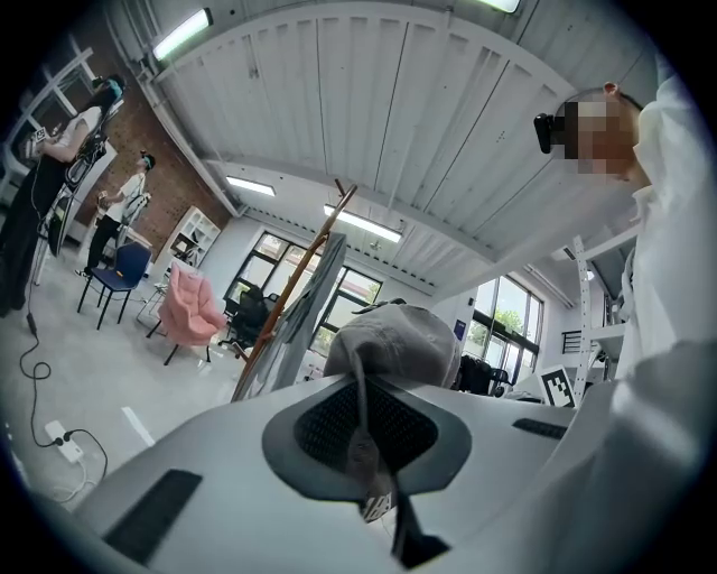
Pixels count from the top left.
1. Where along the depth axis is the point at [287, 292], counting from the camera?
Approximately 2.0 feet.
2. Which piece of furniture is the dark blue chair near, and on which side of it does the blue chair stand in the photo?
The dark blue chair is to the left of the pink armchair.
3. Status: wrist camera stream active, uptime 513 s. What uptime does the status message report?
The status message reports an uptime of 513 s.
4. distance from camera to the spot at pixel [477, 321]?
It's about 13.8 feet away.
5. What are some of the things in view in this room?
There are people, a pink armchair, a blue chair, a power strip, windows, shelves and ceiling lights.
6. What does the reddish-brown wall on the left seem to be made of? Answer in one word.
Brick
